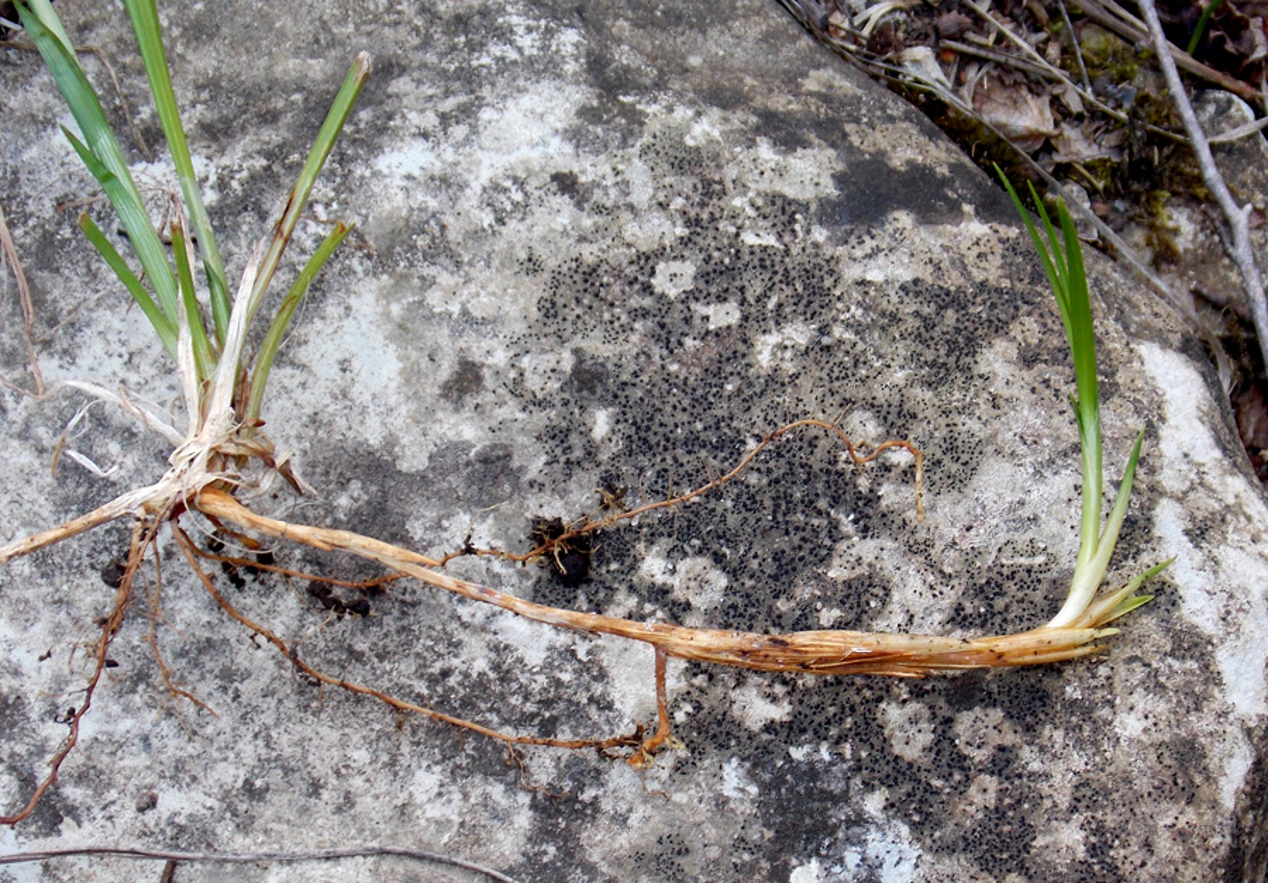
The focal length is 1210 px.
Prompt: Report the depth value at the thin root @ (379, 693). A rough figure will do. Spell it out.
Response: Nineteen centimetres

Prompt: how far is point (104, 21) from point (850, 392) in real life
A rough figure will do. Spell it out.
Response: Fourteen centimetres

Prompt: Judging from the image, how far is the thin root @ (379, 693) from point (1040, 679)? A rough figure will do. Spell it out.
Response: Ten centimetres

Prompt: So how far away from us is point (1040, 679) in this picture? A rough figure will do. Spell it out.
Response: Nineteen centimetres

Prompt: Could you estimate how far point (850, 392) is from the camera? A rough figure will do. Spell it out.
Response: Twenty centimetres

